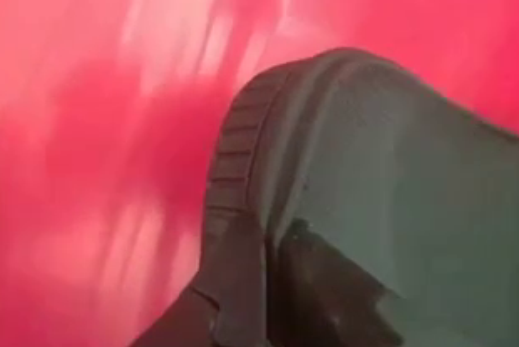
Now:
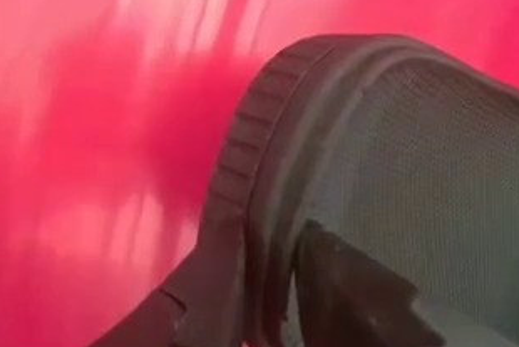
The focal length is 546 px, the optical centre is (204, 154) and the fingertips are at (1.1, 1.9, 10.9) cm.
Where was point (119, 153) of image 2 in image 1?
[119, 172]
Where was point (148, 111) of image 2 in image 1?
[146, 135]
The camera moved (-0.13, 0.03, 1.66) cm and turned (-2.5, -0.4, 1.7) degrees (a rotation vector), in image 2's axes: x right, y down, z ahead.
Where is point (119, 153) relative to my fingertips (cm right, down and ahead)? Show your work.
Same point in image 1: (119, 172)
Lens distortion: small
Corrected for the turn = (119, 172) rotated by (2.5, 0.4, -1.7) degrees = (123, 151)
Disparity in x = 123 − 119 = 4 px, too small to triangulate
Depth by eye ≈ 19.7 cm
Right of the camera = (x − centre x) × depth / focal length = (119 − 204) × 19.7 / 546 = -3.1 cm
Down from the camera = (y − centre y) × depth / focal length = (153 − 154) × 19.7 / 546 = 0.0 cm
Offset = (right, down, depth) − fingertips = (-3.1, 0.0, 19.7) − (1.1, 1.9, 10.9) = (-4.2, -1.9, 8.8) cm
Between the fingers? no
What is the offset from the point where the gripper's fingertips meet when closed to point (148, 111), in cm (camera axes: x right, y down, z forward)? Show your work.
Same point in image 1: (146, 135)
Lens distortion: small
Corrected for the turn = (146, 135) rotated by (2.5, 0.4, -1.7) degrees = (149, 113)
Disparity in y = 113 − 111 = 2 px, too small to triangulate
Depth by eye ≈ 19.8 cm
Right of the camera = (x − centre x) × depth / focal length = (148 − 204) × 19.8 / 546 = -2.0 cm
Down from the camera = (y − centre y) × depth / focal length = (111 − 154) × 19.8 / 546 = -1.6 cm
Offset = (right, down, depth) − fingertips = (-2.0, -1.6, 19.8) − (1.1, 1.9, 10.9) = (-3.1, -3.5, 8.9) cm
Between the fingers? no
